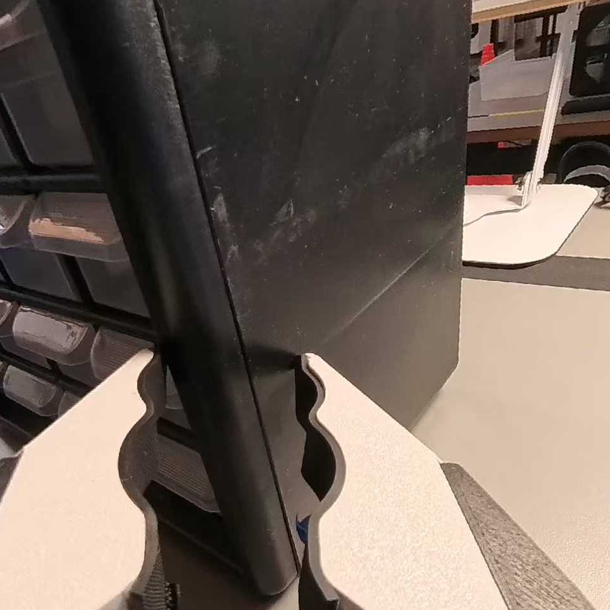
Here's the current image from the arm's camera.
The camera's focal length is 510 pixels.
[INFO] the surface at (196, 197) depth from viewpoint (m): 0.115
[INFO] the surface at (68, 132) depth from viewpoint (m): 0.132
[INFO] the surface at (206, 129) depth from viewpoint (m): 0.115
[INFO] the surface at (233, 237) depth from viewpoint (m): 0.126
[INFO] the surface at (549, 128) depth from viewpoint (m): 0.476
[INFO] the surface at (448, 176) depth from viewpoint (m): 0.222
